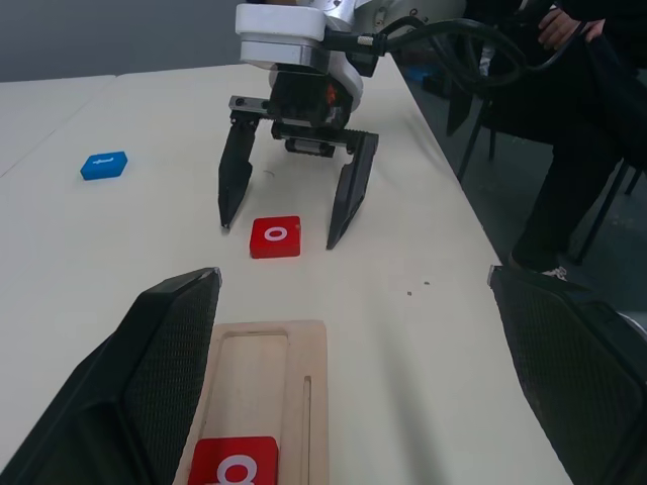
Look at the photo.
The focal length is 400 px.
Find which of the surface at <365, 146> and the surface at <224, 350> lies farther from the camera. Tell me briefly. I'd go with the surface at <365, 146>.
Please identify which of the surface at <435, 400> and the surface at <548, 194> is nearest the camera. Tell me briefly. The surface at <435, 400> is nearer.
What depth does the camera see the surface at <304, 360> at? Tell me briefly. Looks like 19.0 cm.
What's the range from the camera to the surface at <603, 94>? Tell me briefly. That's 91.4 cm.
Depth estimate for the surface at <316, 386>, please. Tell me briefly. 17.9 cm.
